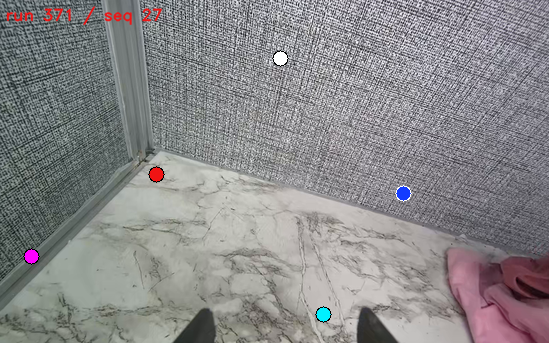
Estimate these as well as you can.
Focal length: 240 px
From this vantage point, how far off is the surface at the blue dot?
57.6 cm.

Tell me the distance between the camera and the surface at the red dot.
48.7 cm.

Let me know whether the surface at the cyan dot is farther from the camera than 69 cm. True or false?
False.

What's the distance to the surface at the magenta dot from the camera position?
36.3 cm.

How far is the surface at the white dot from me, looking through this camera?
45.5 cm.

